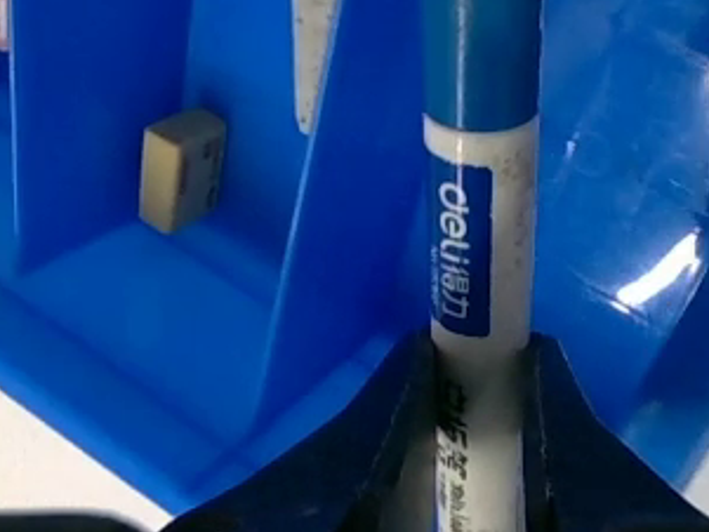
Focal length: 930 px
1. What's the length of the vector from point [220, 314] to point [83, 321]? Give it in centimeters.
3.6
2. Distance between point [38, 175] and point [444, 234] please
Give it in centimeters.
16.9
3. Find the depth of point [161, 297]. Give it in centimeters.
27.6
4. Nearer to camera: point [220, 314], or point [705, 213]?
point [705, 213]
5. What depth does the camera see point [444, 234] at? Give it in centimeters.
12.1
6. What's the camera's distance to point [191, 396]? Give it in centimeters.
25.2
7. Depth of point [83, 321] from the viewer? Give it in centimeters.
26.5
